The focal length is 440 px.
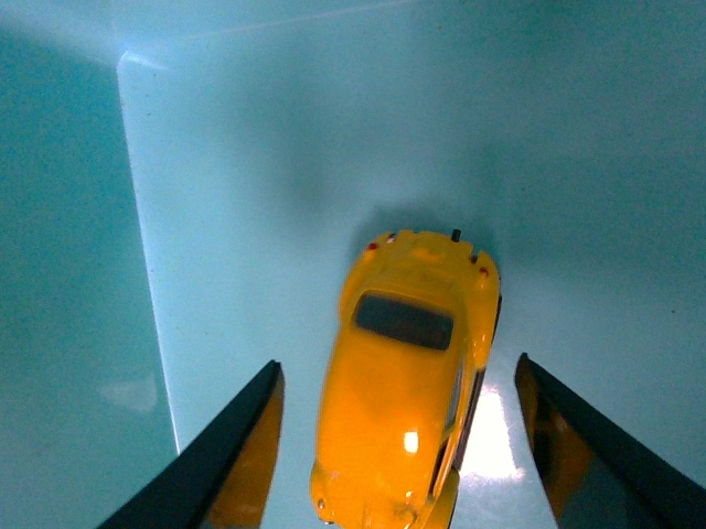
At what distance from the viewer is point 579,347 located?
13.7cm

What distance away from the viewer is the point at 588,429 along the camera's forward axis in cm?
7.7

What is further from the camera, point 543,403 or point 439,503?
point 439,503

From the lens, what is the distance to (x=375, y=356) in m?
0.111

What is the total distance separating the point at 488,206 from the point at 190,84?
0.116m

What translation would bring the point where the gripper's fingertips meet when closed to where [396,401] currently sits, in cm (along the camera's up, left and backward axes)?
(-1.1, -0.2, -0.7)

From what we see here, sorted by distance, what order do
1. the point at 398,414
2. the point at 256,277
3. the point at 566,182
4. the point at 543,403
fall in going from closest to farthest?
the point at 543,403 → the point at 398,414 → the point at 566,182 → the point at 256,277

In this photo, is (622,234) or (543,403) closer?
(543,403)

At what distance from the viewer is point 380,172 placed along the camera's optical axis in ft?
0.473

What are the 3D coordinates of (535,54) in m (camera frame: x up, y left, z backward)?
(0.063, -0.053, -0.126)

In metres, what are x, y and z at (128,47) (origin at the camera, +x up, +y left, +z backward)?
(0.083, 0.083, -0.162)

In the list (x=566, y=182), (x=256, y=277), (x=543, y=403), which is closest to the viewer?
(x=543, y=403)

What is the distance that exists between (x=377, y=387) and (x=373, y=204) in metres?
0.063

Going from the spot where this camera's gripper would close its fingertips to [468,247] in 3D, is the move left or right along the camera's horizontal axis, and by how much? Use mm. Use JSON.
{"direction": "right", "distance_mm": 23}

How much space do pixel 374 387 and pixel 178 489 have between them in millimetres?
57

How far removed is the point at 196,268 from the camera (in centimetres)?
17.7

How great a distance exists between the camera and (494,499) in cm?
15.4

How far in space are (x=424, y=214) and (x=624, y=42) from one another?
0.072 meters

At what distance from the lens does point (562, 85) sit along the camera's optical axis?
4.95 inches

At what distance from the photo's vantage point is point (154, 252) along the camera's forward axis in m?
0.180

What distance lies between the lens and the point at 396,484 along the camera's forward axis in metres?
0.111

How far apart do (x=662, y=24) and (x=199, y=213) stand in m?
0.159

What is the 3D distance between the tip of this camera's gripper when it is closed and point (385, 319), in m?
0.014

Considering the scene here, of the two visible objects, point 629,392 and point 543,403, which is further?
point 629,392

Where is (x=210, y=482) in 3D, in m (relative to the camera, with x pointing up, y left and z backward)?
(-0.031, 0.021, -0.065)

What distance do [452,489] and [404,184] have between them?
0.095 metres

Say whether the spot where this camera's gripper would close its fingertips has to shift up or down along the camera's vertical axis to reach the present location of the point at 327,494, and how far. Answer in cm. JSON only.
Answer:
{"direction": "down", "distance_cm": 3.9}
